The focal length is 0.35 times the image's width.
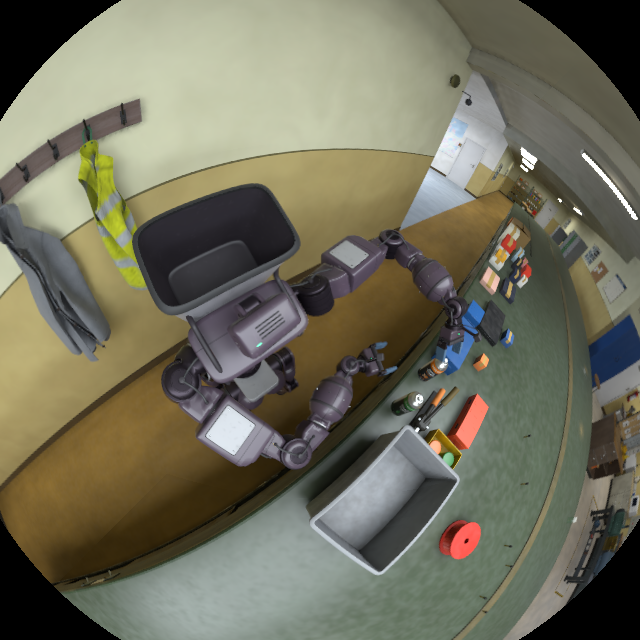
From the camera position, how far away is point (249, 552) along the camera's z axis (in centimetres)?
42.4

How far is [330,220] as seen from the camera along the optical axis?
1820mm

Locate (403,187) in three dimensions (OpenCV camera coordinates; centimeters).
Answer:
(96.1, -152.5, 218.6)

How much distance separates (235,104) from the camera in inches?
24.14

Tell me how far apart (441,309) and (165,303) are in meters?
2.672

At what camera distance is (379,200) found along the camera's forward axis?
2.085 m

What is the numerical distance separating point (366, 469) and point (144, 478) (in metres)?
1.678

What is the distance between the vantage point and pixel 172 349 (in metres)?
1.528

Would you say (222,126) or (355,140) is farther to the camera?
(355,140)

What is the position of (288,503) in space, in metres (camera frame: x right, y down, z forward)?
(-0.100, 0.582, 0.551)

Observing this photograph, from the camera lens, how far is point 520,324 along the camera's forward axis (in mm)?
1249

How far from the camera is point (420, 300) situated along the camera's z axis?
2407 mm

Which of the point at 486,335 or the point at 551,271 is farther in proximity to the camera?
the point at 551,271

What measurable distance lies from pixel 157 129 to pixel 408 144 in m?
2.048

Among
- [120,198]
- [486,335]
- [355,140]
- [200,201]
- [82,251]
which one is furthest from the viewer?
[355,140]

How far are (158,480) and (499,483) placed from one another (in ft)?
6.854

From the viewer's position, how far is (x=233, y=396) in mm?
1021

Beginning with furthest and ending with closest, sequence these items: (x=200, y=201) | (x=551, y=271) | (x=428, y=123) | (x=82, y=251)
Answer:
1. (x=551, y=271)
2. (x=428, y=123)
3. (x=82, y=251)
4. (x=200, y=201)

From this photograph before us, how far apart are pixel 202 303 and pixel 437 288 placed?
674 millimetres

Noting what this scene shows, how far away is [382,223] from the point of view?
2.557 metres

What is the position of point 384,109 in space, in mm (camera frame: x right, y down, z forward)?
(464, -1513, 1086)

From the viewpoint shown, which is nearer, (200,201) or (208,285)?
(200,201)

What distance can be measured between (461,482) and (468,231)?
492.6 centimetres
